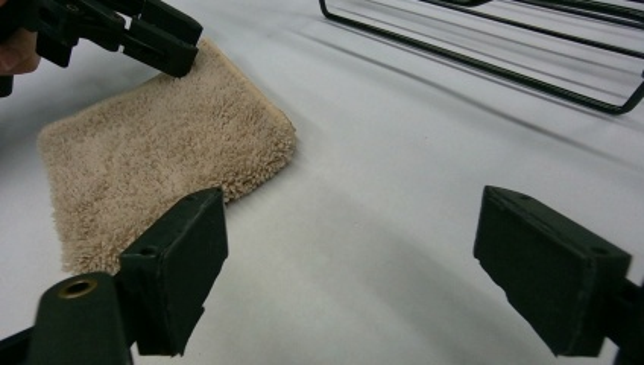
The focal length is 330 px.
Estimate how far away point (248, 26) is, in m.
0.27
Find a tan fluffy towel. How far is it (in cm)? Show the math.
Location: (189, 134)
Edges: (54, 214), (260, 92)
Apparent size = sqrt((260 - 54)^2 + (214 - 92)^2) = 239 px
Actual size: about 13.0 cm
Depth = focal length * actual size / apparent size = 330 * 13.0 / 239 = 17.9 cm
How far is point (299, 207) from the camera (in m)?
0.17
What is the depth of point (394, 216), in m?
0.15
